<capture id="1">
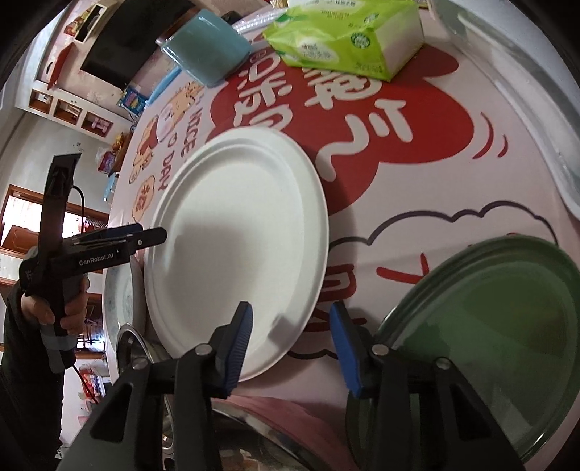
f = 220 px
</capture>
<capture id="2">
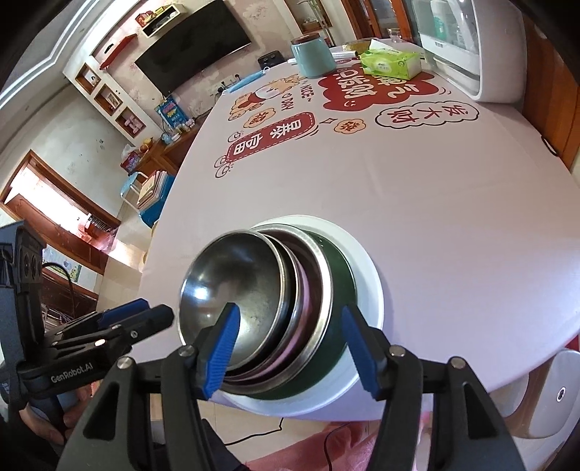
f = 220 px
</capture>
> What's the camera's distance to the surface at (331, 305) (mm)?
142 millimetres
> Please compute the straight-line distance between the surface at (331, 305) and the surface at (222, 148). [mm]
491 millimetres
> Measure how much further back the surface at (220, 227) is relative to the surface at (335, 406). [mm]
177 millimetres
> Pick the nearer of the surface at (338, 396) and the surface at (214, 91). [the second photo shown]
The surface at (338, 396)
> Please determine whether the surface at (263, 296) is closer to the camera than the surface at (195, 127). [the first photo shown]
Yes
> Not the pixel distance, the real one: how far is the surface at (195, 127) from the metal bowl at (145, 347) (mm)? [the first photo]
290 millimetres
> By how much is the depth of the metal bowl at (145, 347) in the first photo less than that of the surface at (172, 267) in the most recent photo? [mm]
211 millimetres
